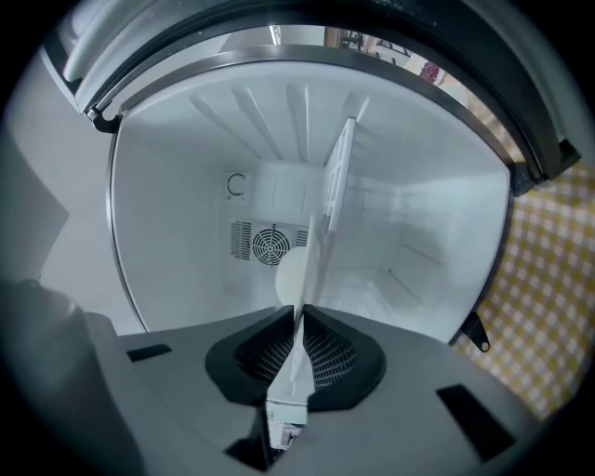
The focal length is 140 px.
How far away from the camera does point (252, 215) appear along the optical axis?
280 millimetres

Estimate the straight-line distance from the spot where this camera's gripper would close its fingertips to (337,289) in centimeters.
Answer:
23.7

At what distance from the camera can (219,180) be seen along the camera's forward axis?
0.256m

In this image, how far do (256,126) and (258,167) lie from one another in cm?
14.1

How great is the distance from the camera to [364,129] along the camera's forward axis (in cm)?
9.6

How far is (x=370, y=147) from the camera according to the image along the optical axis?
12.4 centimetres

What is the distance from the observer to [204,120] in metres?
0.099

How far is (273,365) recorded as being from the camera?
71mm

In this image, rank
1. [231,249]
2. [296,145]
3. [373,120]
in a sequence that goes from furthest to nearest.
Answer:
[231,249]
[296,145]
[373,120]

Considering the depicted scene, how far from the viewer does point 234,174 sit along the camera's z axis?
0.260m

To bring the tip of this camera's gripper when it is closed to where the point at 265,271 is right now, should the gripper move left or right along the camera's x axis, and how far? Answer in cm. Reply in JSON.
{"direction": "left", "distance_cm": 6.7}

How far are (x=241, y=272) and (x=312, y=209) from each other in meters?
0.220

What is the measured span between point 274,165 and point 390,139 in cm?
20.5

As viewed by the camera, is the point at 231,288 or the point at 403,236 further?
the point at 231,288

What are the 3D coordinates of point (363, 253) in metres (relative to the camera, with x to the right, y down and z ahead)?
(0.141, 0.032, 0.283)

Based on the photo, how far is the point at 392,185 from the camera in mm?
237

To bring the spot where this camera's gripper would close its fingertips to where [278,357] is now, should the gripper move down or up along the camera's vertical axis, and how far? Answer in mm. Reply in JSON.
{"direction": "down", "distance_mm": 27}

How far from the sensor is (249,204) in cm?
27.5

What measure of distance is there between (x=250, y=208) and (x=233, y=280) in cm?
18.3

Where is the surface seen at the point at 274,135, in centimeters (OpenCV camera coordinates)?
(-2.6, -11.6, 13.7)

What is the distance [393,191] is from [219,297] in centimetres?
47.8

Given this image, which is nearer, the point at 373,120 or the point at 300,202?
the point at 373,120

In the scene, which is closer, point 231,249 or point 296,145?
point 296,145

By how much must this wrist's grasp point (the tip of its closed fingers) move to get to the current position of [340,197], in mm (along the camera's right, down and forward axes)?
(39, -84, -4)

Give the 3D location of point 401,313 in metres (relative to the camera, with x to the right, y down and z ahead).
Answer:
(0.174, 0.127, 0.190)

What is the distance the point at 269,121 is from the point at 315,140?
0.056 meters

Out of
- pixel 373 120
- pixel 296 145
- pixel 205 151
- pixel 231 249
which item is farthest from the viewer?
pixel 231 249
